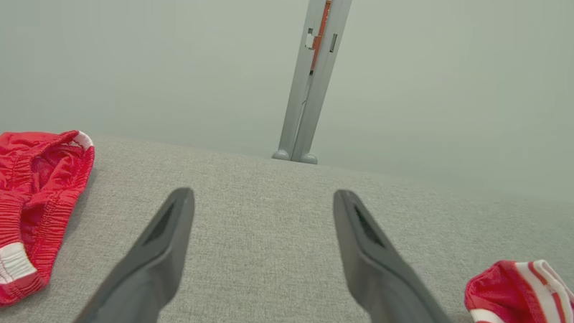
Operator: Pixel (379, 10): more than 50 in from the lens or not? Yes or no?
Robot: No.
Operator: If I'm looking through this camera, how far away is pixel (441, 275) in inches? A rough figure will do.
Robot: 12
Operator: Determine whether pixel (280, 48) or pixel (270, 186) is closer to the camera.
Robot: pixel (270, 186)
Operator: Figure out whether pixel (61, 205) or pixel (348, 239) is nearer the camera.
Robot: pixel (348, 239)
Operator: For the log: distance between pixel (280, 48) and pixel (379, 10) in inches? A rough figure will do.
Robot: 8
